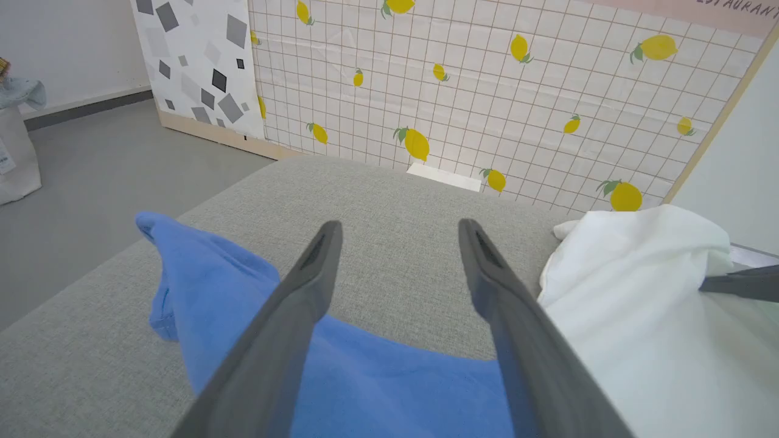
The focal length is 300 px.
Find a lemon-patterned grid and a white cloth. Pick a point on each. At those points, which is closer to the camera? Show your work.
Lemon-patterned grid: at (642, 87), depth: about 66.5 cm
White cloth: at (674, 344), depth: about 21.5 cm
Depths: 21.5 < 66.5
Answer: white cloth
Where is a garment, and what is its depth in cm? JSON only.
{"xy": [385, 388], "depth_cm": 17.5}
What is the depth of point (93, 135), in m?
1.247
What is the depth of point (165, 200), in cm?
94.8
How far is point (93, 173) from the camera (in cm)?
102.7
